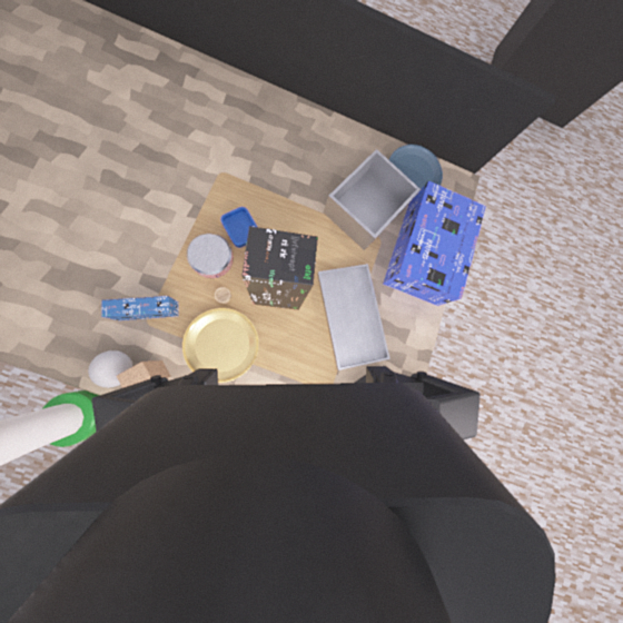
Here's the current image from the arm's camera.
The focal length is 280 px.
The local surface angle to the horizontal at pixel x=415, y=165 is 0 degrees.
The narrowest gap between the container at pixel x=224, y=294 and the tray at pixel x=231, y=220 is 92 mm.
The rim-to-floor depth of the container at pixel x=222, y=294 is 11 mm.
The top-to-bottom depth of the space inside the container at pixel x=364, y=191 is 63 mm.
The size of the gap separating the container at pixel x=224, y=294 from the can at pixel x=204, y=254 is 24 mm.
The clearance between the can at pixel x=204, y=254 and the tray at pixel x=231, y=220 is 10 mm.
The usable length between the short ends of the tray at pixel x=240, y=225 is 64 mm.
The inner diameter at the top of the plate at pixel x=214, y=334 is 140 mm.
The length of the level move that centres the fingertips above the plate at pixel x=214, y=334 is 114 mm.
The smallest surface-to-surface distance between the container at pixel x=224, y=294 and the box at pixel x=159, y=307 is 72 mm.
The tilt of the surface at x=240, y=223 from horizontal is 0 degrees.
